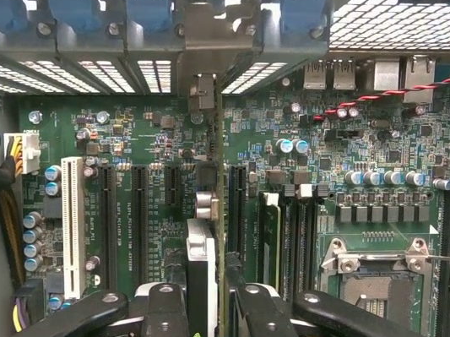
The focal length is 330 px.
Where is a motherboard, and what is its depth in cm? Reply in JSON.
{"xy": [333, 198], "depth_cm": 21.6}
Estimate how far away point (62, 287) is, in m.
0.208
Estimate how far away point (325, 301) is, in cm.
9.6
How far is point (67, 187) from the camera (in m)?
0.196
